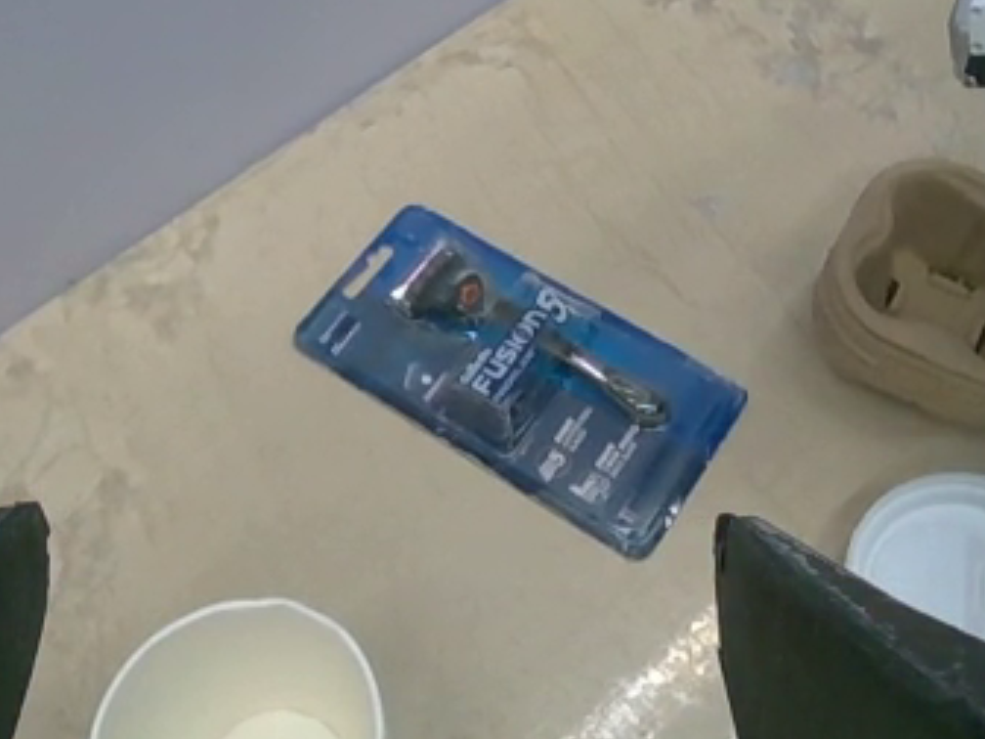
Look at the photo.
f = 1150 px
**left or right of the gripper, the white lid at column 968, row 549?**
right

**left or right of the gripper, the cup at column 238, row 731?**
left

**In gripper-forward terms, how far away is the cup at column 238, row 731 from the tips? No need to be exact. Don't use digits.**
eleven centimetres

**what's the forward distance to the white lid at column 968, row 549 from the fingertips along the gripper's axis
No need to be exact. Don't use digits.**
eighteen centimetres

